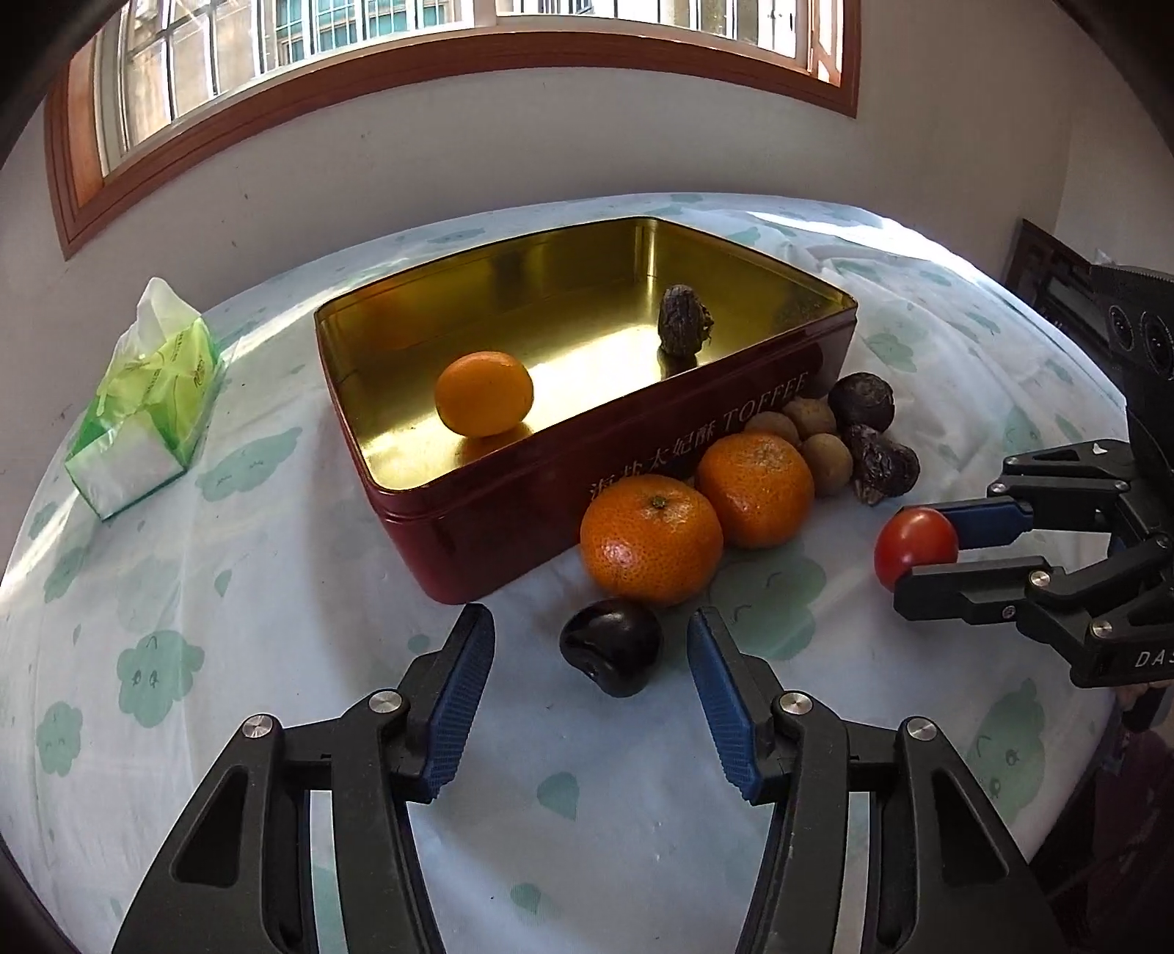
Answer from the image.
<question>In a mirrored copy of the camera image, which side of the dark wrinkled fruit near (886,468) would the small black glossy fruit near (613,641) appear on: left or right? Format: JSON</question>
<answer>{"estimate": "right"}</answer>
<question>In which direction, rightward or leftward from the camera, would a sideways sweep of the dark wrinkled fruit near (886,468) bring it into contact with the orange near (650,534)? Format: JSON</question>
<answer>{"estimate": "leftward"}</answer>
